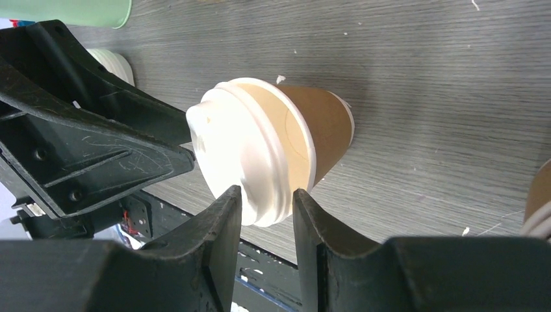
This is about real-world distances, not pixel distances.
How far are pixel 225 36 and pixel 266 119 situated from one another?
173mm

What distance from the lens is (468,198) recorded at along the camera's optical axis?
0.612ft

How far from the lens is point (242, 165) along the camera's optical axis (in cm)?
13.7

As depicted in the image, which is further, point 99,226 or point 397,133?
point 99,226

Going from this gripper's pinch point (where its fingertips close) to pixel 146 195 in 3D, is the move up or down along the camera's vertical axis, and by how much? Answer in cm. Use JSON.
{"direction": "down", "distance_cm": 4.2}

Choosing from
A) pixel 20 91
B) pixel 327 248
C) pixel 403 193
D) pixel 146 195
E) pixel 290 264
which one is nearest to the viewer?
pixel 327 248

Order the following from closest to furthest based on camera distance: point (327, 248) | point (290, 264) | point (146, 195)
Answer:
point (327, 248) → point (290, 264) → point (146, 195)

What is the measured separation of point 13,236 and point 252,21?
1.409 ft

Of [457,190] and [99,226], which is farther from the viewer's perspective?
[99,226]

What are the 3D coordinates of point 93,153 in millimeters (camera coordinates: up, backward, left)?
(4, -161, 103)

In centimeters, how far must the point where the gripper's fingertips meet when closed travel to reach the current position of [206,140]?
4.3

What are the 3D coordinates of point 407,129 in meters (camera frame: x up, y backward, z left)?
(0.021, -0.198, -0.096)

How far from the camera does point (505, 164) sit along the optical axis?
0.170 metres

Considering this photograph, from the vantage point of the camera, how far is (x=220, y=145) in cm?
14.4

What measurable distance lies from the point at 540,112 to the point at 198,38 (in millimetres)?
286

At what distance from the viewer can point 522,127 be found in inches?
6.32

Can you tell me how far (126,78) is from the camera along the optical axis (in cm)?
37.6

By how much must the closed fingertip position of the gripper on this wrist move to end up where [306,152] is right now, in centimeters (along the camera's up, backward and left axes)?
(2.2, -0.2, -2.1)

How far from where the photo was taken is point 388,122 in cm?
20.4

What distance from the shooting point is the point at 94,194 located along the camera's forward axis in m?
0.174

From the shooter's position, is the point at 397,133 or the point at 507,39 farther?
the point at 397,133

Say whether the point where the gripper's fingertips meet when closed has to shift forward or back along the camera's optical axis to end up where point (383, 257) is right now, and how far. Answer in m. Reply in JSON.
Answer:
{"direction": "back", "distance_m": 0.111}

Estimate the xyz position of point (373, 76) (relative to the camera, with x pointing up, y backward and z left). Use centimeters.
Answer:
(6.0, -20.2, -7.3)

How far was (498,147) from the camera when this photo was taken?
17.0cm

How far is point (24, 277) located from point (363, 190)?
0.225 meters

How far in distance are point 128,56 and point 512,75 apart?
1.367 feet

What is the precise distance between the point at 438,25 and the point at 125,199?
513mm
